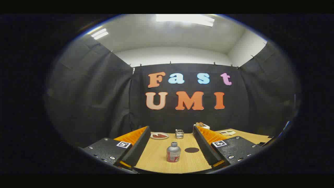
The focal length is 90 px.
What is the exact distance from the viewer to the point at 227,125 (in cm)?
88.4

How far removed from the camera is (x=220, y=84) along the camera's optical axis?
99.4cm

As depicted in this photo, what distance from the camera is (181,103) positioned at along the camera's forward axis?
40.66 inches

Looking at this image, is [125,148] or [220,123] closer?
[125,148]

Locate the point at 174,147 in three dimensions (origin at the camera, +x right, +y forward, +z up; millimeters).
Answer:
(26, 355, -279)

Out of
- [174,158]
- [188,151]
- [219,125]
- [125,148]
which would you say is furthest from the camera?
[219,125]

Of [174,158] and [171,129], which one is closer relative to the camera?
[174,158]

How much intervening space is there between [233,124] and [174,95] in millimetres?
949

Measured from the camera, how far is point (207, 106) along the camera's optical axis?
38.66 inches

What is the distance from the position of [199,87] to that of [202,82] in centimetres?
8.4

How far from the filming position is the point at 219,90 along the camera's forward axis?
98.5 cm

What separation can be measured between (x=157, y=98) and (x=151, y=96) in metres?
0.075

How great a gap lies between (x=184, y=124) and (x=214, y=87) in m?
0.670

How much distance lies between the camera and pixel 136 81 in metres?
1.117

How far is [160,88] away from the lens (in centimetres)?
109.4

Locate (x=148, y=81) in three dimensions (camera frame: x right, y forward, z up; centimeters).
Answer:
(-28.5, 113.0, 24.6)

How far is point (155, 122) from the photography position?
3.434 ft
